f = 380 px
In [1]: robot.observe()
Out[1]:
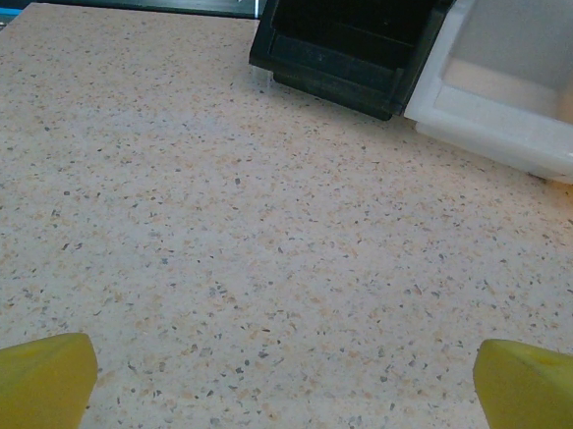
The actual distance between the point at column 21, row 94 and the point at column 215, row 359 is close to 25 centimeters.
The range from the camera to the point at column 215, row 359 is 16 centimeters.
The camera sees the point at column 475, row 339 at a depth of 18 centimeters.
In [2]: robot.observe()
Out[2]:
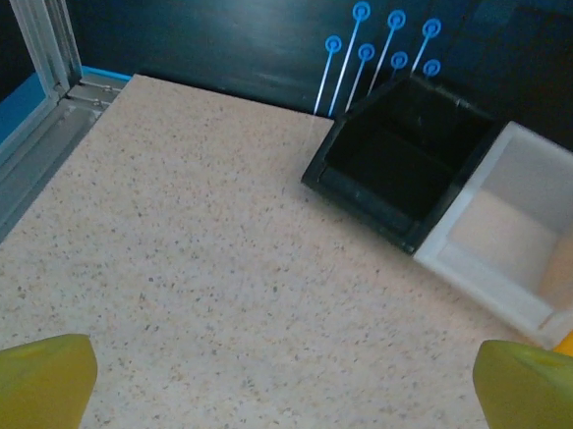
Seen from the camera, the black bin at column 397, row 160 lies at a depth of 43 centimeters.
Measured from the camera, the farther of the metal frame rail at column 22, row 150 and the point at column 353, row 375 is the metal frame rail at column 22, row 150.
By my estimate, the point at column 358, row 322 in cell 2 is 31 centimeters from the camera.
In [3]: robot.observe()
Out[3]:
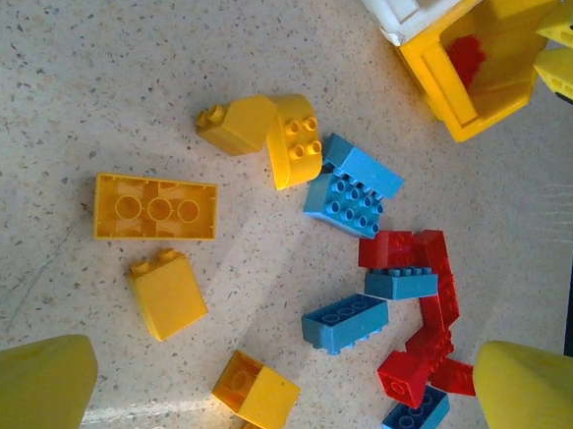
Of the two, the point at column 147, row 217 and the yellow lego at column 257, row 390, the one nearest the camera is the point at column 147, row 217.
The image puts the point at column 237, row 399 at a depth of 22 centimeters.
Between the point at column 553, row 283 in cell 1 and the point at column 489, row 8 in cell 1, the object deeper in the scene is the point at column 489, row 8 in cell 1.
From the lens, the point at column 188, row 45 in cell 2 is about 44 centimeters away.
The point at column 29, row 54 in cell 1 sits 32 centimeters from the camera.
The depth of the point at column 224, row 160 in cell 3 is 24 centimeters.
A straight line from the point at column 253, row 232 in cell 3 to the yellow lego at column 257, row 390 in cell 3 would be 10 centimeters long.
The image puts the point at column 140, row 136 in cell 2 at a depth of 40 centimeters.
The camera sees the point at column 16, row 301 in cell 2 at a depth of 27 centimeters.
